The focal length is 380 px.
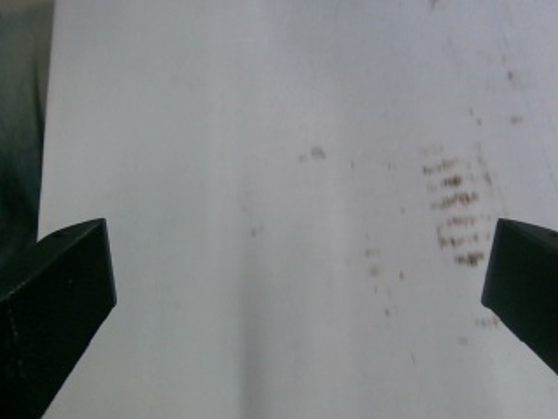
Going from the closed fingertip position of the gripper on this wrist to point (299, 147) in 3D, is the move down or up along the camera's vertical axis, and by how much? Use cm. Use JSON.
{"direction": "up", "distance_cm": 4.3}

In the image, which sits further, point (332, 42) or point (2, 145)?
point (2, 145)

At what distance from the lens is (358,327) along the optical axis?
20.1cm

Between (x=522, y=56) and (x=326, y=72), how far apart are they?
0.129 m

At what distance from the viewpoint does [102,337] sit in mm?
193

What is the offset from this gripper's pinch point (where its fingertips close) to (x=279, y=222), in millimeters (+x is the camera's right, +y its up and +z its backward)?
(-4, -1, -102)

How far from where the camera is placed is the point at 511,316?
0.091 m

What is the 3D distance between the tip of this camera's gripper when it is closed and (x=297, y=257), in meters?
0.099

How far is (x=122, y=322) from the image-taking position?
0.195 meters

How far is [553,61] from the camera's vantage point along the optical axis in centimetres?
25.2

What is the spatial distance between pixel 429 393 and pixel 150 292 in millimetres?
153

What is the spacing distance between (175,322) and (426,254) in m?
0.141

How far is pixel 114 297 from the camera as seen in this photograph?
0.094 meters

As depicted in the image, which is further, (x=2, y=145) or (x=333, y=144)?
(x=2, y=145)

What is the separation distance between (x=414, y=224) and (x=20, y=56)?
0.367 metres

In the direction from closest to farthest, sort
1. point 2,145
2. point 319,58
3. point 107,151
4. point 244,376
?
point 244,376
point 107,151
point 319,58
point 2,145

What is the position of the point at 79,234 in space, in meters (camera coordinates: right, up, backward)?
(-0.043, -0.005, -0.080)

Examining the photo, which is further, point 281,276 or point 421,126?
point 421,126

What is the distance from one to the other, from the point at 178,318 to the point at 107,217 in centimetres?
7.0

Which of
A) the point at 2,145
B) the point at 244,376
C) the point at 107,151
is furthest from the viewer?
the point at 2,145

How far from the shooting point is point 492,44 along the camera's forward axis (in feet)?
0.833

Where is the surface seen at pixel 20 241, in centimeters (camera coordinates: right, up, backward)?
(-23.1, -2.9, -32.6)

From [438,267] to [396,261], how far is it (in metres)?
0.023

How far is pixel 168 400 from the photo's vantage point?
0.611 feet

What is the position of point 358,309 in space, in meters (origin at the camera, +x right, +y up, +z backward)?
(0.042, -0.053, -0.203)

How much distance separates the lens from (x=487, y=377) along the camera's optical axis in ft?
0.647

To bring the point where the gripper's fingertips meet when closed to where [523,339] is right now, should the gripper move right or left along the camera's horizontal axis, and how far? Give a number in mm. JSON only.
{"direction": "right", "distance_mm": 51}
